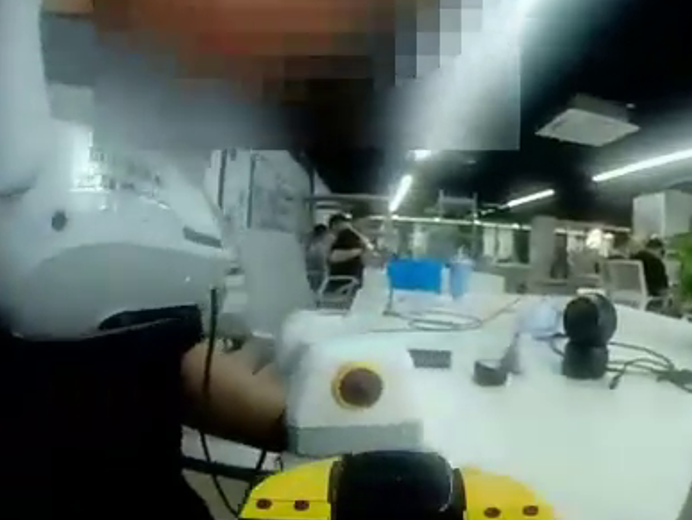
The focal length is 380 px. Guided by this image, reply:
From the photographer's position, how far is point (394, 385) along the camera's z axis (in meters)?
0.19

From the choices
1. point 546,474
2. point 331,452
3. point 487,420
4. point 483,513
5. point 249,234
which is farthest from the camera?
point 249,234

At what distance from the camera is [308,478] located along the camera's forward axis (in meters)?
0.09

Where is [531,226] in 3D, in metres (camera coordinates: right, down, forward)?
(2.605, -0.518, 4.886)

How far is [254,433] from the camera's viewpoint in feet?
1.08

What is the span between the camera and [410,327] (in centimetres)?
89.0

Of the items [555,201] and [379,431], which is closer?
[379,431]

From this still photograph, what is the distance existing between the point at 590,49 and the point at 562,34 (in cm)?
29.4

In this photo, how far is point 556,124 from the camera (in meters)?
3.39

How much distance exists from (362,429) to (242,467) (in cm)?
30.9

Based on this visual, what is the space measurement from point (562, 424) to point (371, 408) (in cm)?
30.4

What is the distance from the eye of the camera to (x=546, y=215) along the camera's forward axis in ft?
15.72

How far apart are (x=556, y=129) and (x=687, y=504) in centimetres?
428.2

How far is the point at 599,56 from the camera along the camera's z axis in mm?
2219

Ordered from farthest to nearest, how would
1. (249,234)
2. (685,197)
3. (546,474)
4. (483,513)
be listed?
(685,197), (249,234), (546,474), (483,513)

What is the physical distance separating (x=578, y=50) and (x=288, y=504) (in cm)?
334.2

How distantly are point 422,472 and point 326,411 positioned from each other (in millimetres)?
101

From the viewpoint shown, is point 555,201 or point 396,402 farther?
point 555,201

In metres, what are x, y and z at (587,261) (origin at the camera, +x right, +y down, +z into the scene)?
(3.225, -0.022, 4.359)

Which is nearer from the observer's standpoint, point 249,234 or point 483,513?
point 483,513

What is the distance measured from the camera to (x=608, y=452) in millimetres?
268

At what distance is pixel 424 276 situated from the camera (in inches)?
57.53

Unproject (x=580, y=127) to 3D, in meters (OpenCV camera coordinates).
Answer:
(2.403, -1.477, 3.281)
